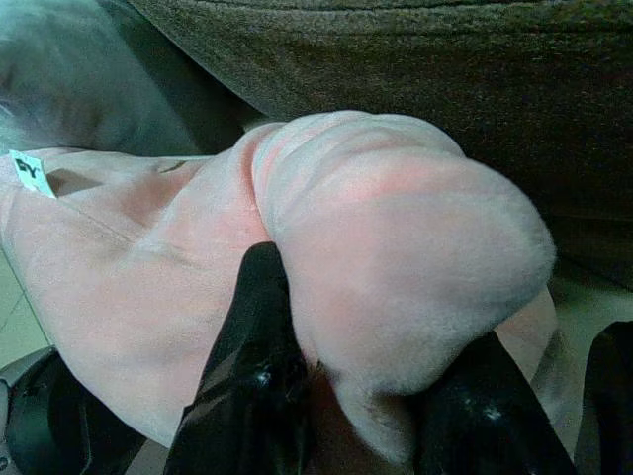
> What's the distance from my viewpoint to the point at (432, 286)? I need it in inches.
2.2 inches.
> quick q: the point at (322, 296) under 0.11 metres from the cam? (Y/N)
Y.
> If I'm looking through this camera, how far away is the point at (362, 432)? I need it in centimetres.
6.3 centimetres.
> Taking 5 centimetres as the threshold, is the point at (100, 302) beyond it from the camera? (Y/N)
Y.
